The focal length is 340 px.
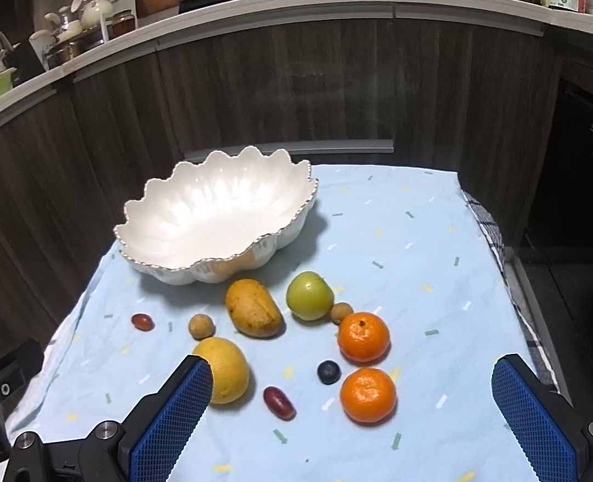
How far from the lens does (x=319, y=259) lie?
414 mm

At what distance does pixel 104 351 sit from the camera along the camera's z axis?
338mm

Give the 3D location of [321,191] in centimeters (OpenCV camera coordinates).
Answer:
(3.9, -7.9, 53.6)

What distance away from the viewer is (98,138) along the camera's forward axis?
91.9cm

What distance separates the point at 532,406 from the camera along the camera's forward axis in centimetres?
6.5

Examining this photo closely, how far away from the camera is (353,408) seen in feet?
0.765

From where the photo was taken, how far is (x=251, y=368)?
304 millimetres

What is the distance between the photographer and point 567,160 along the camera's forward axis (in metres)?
0.561

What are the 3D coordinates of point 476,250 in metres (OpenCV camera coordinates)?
(0.216, 0.010, 0.367)

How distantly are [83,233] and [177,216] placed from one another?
2.317 feet

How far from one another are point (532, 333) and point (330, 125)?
0.667m

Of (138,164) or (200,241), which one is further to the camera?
(138,164)

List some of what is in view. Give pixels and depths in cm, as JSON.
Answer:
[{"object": "lemon", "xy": [223, 370], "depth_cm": 25.6}, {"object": "green apple", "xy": [310, 296], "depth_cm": 32.0}, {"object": "mango", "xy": [254, 309], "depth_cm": 32.8}, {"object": "blueberry", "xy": [329, 372], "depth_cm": 27.8}, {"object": "white scalloped bowl", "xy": [215, 215], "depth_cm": 52.3}]

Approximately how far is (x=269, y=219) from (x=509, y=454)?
41.6cm

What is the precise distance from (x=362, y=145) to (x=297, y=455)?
73.3cm

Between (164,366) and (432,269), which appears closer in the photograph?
(164,366)

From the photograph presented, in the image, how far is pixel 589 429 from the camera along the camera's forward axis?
4.8 centimetres

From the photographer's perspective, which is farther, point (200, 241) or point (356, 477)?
point (200, 241)
